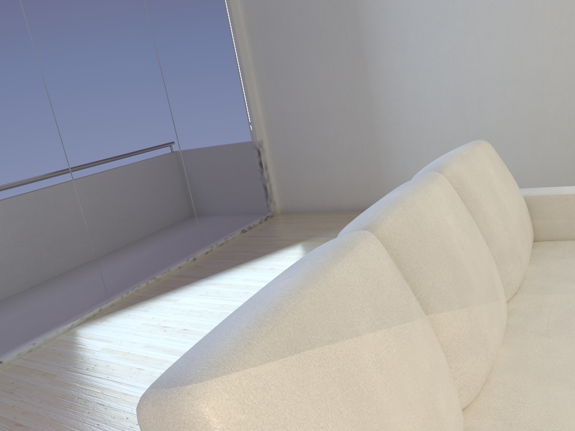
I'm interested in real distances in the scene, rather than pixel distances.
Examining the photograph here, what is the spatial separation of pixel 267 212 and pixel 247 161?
22.7 inches

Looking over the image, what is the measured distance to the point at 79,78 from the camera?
10.7 ft

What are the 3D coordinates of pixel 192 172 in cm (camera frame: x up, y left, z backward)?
(36, 78, -412)

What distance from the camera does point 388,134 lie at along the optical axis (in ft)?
14.0

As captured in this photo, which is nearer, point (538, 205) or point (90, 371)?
point (538, 205)

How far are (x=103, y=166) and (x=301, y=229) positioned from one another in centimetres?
174

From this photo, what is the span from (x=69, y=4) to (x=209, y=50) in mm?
1334

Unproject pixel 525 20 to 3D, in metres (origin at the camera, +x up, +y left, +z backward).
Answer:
(1.36, -1.66, -3.48)

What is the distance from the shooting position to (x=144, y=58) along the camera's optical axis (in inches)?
147

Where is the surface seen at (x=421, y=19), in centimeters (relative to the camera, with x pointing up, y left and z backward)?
(151, -103, -384)

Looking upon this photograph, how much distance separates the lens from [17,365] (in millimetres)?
2766

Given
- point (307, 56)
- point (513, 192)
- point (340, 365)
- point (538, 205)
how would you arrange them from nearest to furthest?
1. point (340, 365)
2. point (513, 192)
3. point (538, 205)
4. point (307, 56)

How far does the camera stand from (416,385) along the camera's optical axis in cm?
94

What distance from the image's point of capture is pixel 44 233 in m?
3.04

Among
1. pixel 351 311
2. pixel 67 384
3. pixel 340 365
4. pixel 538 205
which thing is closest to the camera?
pixel 340 365

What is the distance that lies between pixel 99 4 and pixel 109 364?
7.86 feet

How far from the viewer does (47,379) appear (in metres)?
2.54

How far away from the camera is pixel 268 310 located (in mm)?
794

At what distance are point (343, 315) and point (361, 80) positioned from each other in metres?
3.65

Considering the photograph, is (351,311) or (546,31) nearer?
(351,311)

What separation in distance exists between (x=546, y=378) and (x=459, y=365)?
25cm

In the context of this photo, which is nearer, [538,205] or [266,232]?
[538,205]

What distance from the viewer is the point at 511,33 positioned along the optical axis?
3.55 meters
